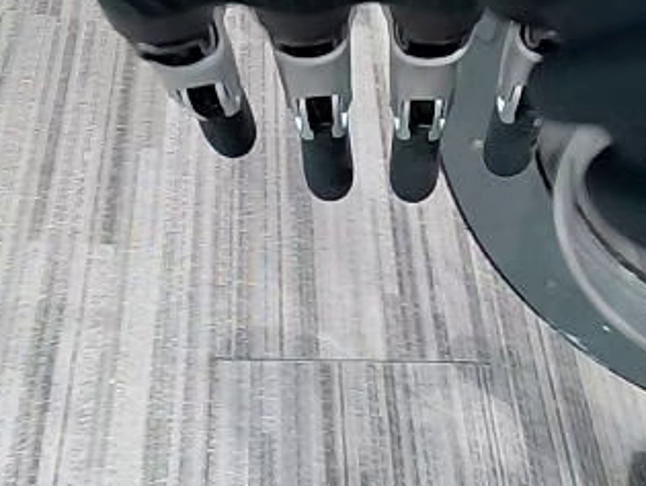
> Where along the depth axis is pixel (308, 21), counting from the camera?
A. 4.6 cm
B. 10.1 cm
B.
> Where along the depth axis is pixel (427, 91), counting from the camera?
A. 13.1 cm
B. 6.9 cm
A.
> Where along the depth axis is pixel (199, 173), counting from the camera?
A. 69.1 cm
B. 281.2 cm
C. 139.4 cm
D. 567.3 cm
A.
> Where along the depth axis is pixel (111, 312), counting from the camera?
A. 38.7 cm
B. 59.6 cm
B.
